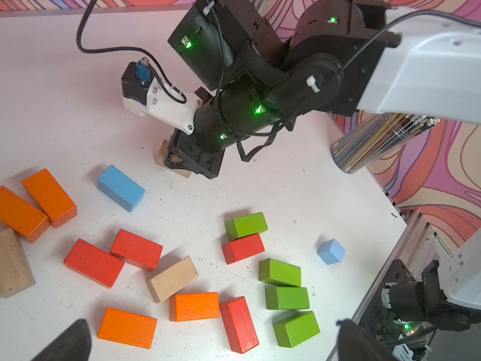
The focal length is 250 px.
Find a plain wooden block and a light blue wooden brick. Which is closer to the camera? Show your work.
Plain wooden block: pixel (3, 251), depth ~ 25.5 cm
Light blue wooden brick: pixel (123, 191), depth ~ 33.9 cm
Comparison: 25.5 < 33.9
Answer: plain wooden block
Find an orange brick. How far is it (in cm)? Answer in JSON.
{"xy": [3, 204], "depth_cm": 27.1}
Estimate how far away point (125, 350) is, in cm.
28.9
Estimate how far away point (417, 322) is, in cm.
46.7
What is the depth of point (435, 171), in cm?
60.0
